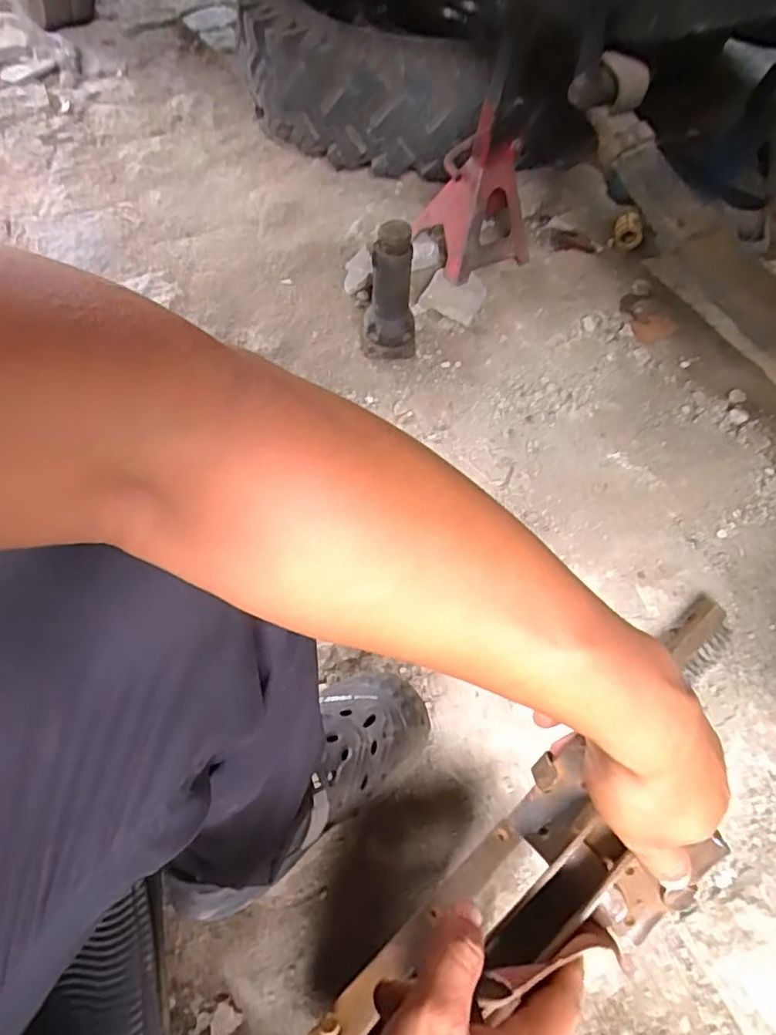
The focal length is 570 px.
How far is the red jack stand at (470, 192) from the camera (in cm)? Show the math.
Endpoints: (486, 99), (503, 261)
Real size ≈ 27.5 cm
Apparent size = √((503 - 486)² + (261 - 99)²) = 163 px
Depth = focal length · real size / apparent size = 570 · 27.5 / 163 = 96.2 cm
